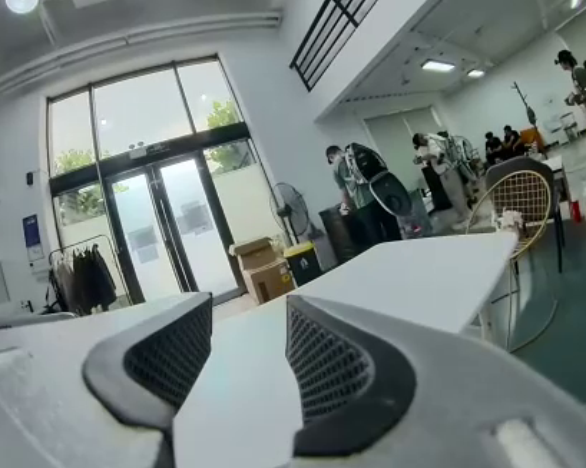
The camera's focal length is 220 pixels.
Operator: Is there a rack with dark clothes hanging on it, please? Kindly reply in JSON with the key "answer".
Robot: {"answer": "yes"}
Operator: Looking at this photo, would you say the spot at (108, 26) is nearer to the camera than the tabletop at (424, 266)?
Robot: No
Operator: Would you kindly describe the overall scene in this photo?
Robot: This is a bright indoor space with pale walls, a high ceiling and tall glass doors at the left. A white table sits in front of the gripper, with a clothes rack, cardboard boxes and a fan beyond it. Several people are standing or sitting toward the right side of the room.
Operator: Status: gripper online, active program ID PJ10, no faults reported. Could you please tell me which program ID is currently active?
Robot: The active program ID is PJ10.
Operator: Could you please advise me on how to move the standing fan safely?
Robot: Switch it off and unplug it first, then lift it by its stand while keeping your fingers away from the blades.
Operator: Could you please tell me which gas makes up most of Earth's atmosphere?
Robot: Nitrogen
